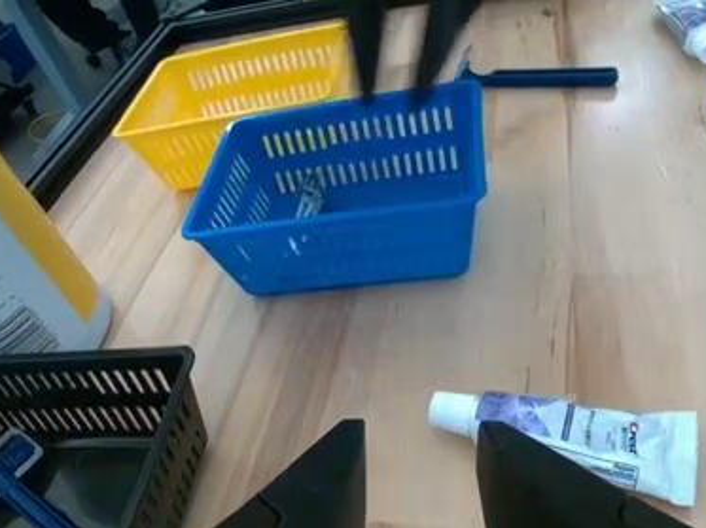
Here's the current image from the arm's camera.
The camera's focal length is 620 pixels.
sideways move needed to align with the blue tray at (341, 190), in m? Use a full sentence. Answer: The left/right displacement of the blue tray relative to the tool tip is 0.028m to the left.
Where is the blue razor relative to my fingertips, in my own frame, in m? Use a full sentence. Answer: Getting the fingertips onto the blue razor requires moving 0.174m to the left, 0.099m down and 0.145m forward.
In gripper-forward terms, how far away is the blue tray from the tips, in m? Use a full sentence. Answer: Counting only the direction the gripper points, the blue tray is ahead of the jaw tips by 0.305m.
